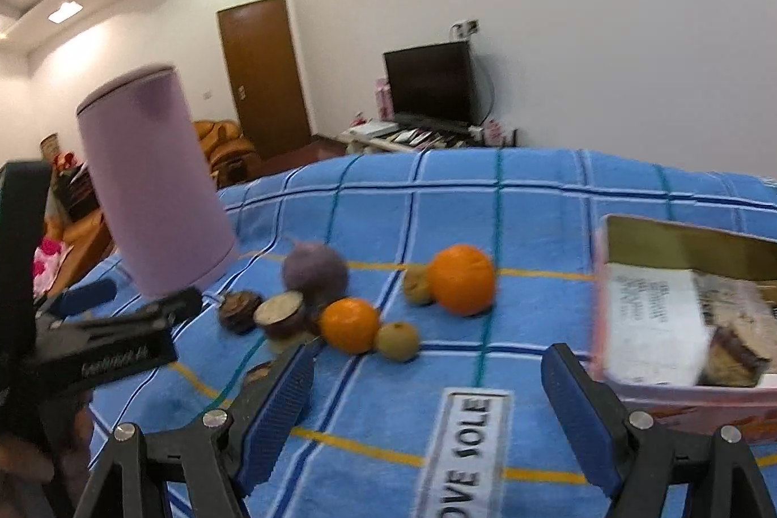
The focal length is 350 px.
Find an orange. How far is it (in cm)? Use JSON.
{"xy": [461, 271], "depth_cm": 21.9}
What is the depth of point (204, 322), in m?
0.242
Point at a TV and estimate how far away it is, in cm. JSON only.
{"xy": [432, 81], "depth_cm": 175.3}
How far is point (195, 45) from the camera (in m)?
2.911
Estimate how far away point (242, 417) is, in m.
0.072
